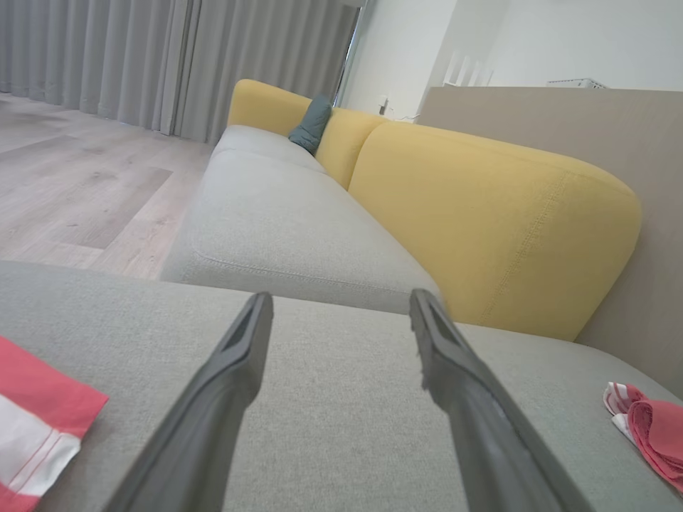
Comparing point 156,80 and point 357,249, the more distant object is point 156,80.
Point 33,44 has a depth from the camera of 2782mm.
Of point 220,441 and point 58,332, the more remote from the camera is point 58,332.
